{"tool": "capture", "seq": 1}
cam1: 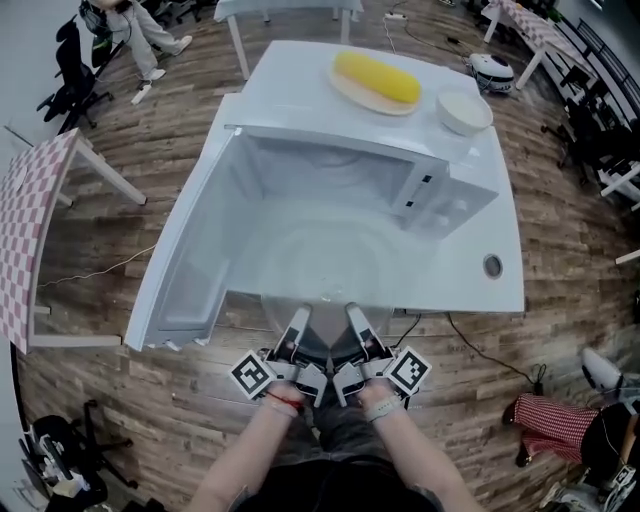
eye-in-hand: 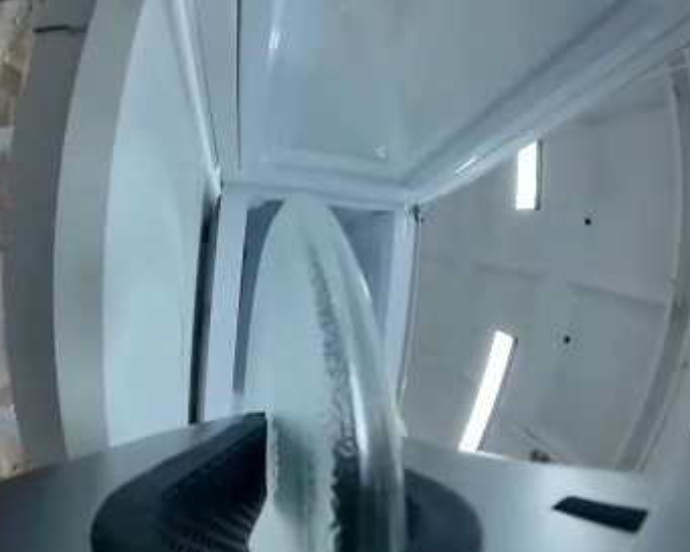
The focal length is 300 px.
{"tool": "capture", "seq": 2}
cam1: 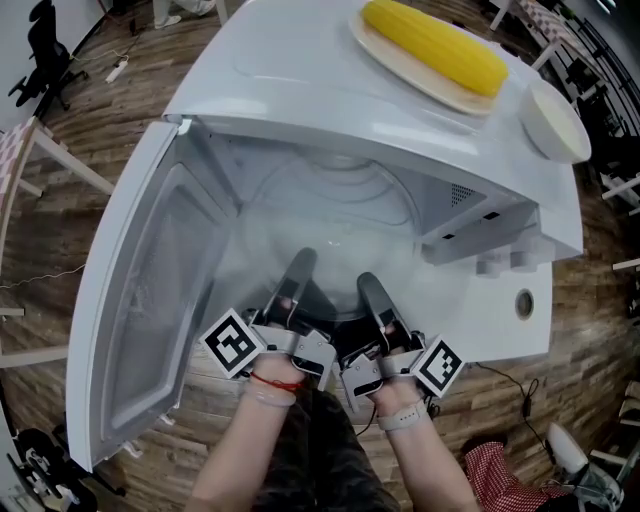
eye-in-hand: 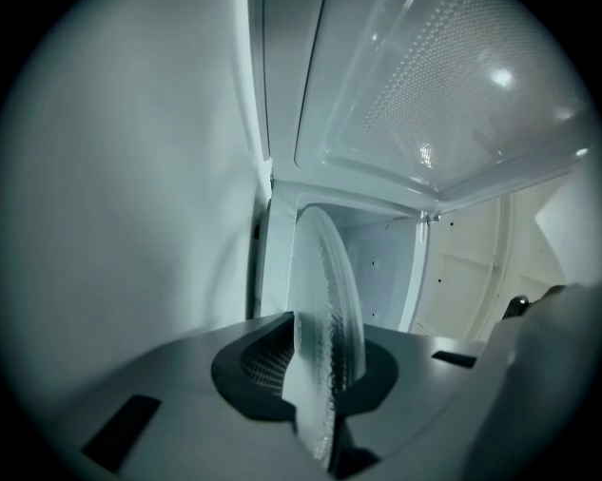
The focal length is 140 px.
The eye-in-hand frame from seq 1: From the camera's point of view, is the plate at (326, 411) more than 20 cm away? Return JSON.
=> {"value": false}
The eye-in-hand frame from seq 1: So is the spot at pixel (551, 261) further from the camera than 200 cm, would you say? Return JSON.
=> {"value": true}
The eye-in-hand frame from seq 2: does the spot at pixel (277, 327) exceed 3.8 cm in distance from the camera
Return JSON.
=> {"value": true}
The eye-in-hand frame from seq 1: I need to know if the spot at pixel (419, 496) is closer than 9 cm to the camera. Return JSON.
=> {"value": true}
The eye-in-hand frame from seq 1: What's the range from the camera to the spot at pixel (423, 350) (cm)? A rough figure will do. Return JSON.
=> {"value_cm": 469}
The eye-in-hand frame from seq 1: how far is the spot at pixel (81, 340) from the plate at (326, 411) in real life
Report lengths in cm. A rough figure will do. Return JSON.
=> {"value_cm": 9}
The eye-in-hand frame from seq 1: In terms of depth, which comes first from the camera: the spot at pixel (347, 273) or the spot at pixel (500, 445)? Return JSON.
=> {"value": "spot at pixel (347, 273)"}
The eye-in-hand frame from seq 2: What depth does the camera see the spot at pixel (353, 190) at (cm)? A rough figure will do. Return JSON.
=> {"value_cm": 14}
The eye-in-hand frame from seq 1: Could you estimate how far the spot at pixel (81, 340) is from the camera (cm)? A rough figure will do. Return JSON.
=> {"value_cm": 9}
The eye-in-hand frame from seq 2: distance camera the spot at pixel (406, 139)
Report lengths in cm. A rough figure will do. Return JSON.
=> {"value_cm": 7}
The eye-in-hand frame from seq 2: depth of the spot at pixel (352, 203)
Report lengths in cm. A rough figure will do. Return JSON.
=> {"value_cm": 17}
